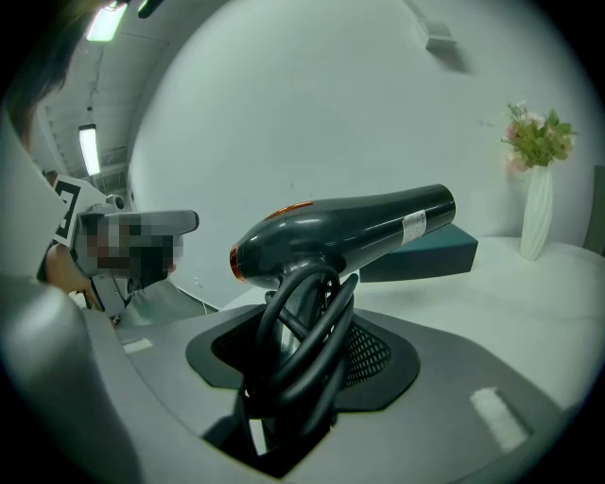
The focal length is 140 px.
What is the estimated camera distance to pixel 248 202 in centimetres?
51.8

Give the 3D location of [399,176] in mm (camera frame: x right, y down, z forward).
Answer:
(234, -151, 295)

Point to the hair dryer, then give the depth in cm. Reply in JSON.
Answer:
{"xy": [349, 231], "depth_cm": 11.4}

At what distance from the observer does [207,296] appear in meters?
1.205

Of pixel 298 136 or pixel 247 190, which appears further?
pixel 247 190

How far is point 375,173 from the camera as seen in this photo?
1.040 feet

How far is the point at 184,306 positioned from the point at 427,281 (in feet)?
8.258

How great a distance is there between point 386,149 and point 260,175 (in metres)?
0.383

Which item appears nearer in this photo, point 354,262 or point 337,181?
point 354,262

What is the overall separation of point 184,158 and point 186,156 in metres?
0.027

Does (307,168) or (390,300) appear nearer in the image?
(390,300)

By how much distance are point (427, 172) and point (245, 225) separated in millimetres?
635

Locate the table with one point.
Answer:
(529,294)

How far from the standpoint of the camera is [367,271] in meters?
0.255

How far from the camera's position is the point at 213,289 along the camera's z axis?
40.97 inches

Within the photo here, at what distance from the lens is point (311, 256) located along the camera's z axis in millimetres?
114

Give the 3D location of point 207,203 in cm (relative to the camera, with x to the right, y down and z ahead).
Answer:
(-48.4, -17.3, 63.0)

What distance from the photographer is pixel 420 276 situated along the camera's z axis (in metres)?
0.221

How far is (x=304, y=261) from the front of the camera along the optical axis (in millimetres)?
114
